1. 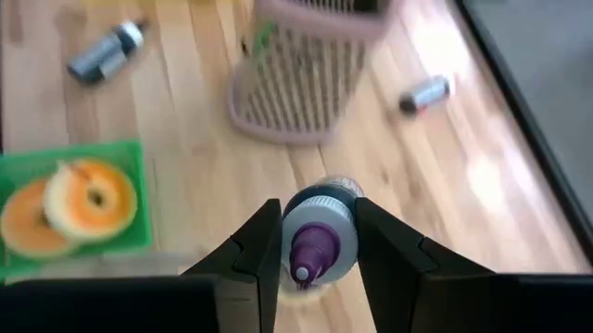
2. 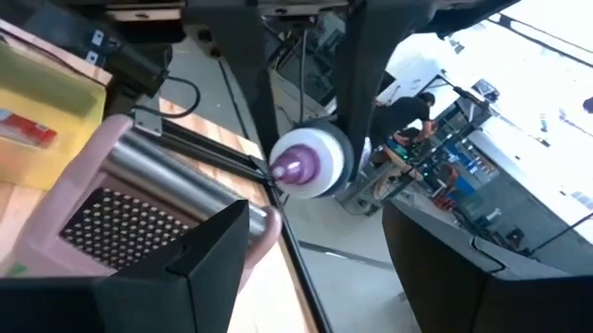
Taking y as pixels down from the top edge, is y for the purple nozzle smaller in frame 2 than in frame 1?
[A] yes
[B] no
[A]
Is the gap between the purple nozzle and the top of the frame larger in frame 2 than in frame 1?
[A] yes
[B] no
[B]
